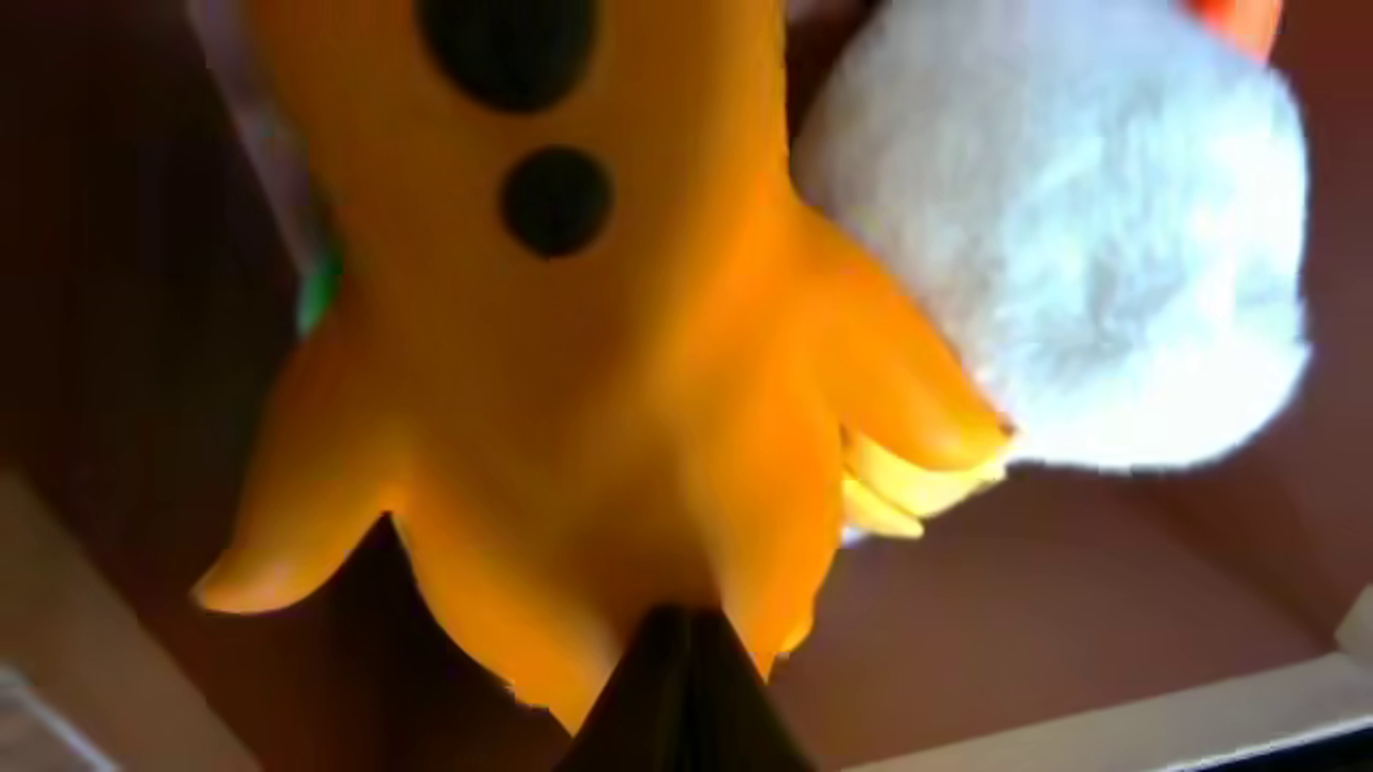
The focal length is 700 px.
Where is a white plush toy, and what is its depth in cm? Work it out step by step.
Position in the image: (1052, 149)
Endpoints: (854, 234), (1303, 234)
Span in the image = 1303 − 854 = 449 px
True span ≈ 6.1 cm
Distance from the camera = focal length × true span / span in the image = 700 × 6.1 / 449 = 9.5 cm
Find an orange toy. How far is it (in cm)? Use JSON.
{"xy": [608, 376], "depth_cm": 7.9}
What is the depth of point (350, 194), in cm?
7.2
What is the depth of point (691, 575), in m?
0.09
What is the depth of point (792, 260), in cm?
8.9
